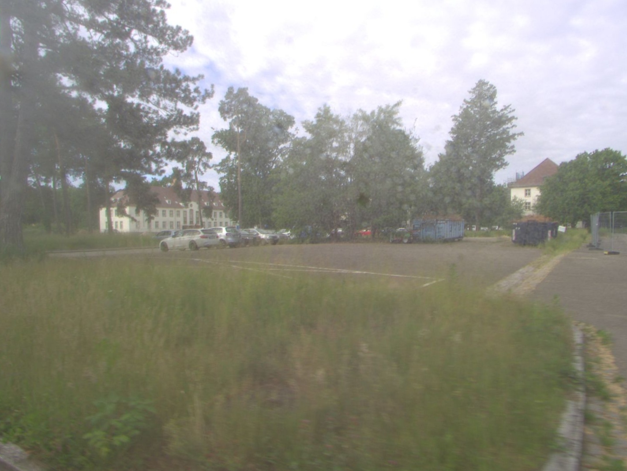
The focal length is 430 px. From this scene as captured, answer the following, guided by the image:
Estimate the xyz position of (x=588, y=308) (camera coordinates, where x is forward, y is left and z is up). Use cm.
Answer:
(775, -503, -128)

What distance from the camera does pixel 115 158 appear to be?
2319 cm

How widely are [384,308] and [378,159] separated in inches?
1039

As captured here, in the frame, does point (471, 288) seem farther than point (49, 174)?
No

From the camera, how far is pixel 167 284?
5908 mm

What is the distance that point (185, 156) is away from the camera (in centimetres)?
2237

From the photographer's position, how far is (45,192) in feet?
255

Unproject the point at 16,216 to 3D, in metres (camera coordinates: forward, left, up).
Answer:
(16.90, 11.32, 0.69)

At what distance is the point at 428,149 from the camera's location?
32.2 m

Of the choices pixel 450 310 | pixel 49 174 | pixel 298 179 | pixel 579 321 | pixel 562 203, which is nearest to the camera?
pixel 450 310

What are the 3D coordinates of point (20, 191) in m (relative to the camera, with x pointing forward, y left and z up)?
(16.96, 11.20, 1.61)

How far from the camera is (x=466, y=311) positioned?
566 centimetres

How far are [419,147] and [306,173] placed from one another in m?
8.86

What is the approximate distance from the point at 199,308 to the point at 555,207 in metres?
78.5

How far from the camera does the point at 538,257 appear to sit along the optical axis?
2007 cm

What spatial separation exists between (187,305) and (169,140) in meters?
14.3

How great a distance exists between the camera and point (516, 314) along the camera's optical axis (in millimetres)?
5760

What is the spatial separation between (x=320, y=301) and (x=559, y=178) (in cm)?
7442

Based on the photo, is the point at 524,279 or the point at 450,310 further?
the point at 524,279

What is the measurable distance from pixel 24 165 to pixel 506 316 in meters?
18.2

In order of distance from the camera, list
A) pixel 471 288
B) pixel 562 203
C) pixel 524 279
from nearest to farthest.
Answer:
1. pixel 471 288
2. pixel 524 279
3. pixel 562 203

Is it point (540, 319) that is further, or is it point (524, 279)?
point (524, 279)

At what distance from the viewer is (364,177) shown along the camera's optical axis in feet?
97.6
